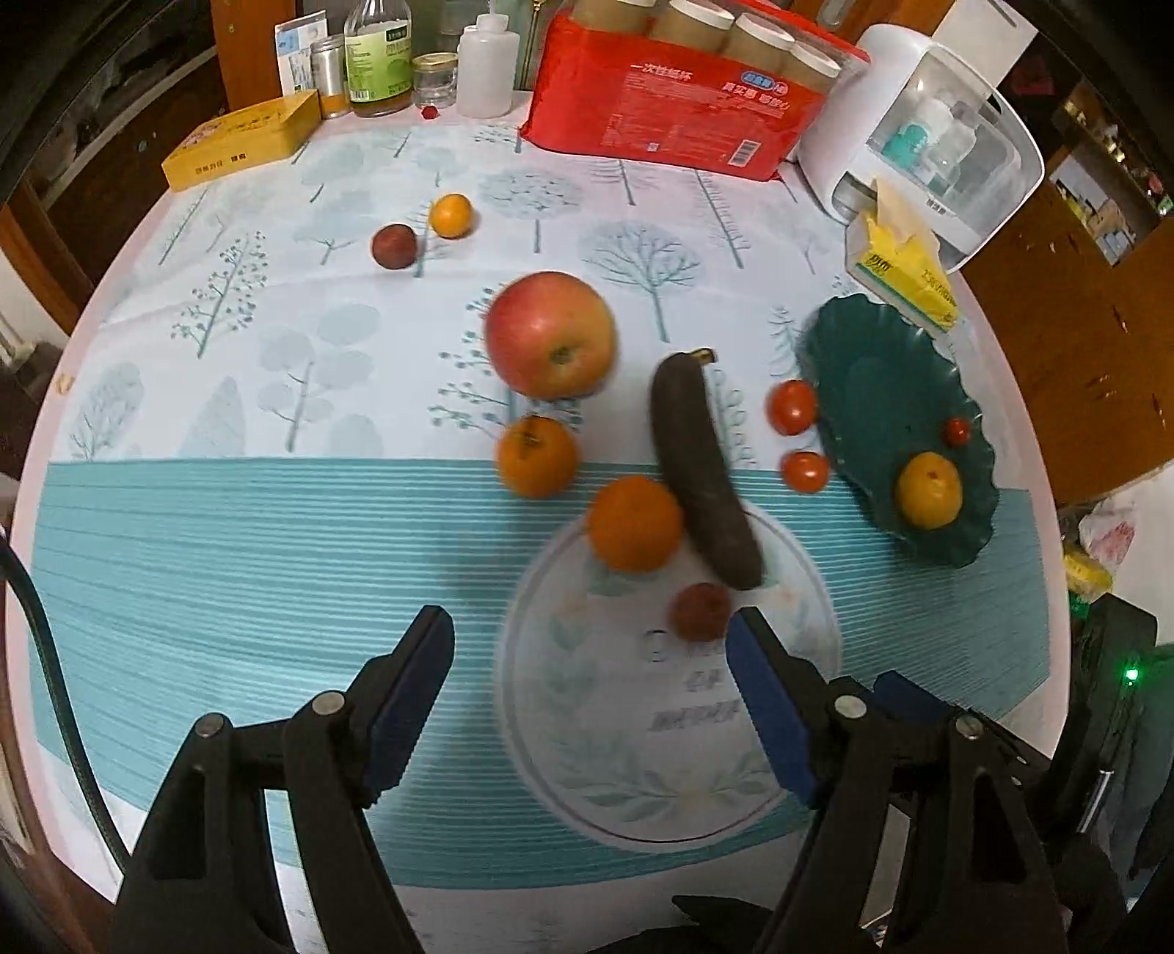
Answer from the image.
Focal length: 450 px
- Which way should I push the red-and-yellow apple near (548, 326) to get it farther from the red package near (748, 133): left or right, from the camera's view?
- Left.
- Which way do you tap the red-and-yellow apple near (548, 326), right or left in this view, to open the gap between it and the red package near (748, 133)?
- Left.
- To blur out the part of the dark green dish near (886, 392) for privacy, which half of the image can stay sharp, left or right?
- Left.
